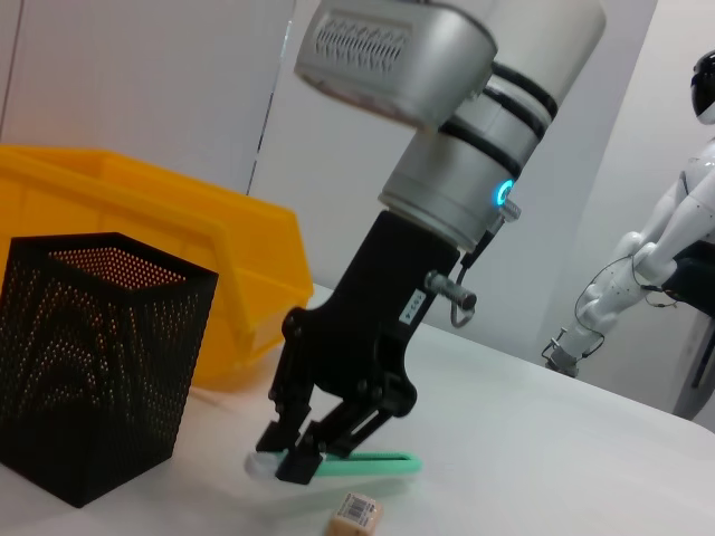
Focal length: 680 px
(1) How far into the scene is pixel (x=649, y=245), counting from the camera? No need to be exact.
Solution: 1887 mm
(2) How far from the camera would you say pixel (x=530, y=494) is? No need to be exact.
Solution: 465 mm
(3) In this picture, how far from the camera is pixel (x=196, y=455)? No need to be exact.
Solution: 394 mm
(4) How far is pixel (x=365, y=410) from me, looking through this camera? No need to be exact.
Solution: 351 mm
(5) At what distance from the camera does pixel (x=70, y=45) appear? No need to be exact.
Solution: 529 mm
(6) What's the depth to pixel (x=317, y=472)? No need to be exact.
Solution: 384 mm
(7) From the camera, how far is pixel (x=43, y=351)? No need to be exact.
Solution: 316 mm
